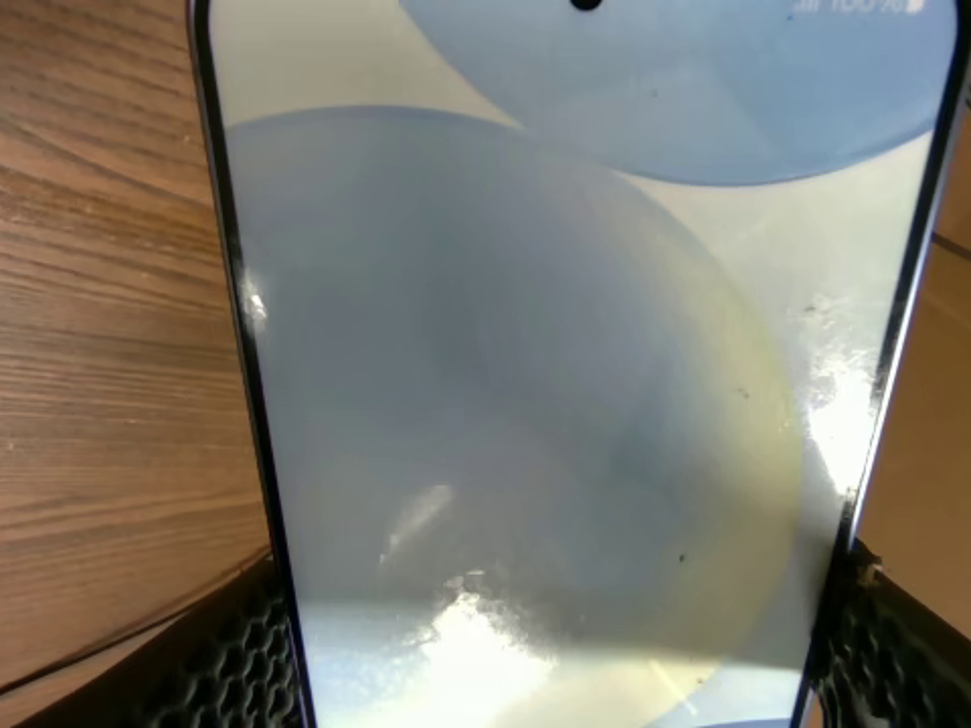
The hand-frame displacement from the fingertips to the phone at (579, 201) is 1 cm right, 6 cm up and 0 cm back.
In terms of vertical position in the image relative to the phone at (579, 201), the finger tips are further down.
